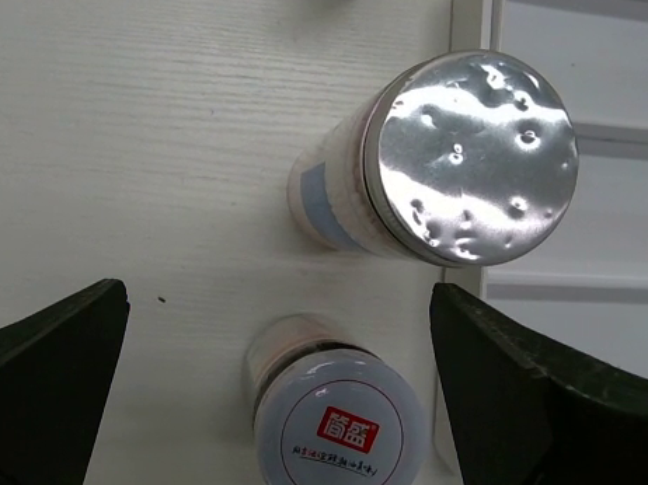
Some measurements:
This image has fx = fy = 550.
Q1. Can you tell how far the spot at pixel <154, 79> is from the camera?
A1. About 26.8 centimetres.

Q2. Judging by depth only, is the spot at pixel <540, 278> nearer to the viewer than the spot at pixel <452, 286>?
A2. No.

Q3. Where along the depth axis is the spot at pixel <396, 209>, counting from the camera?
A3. About 13.9 centimetres.

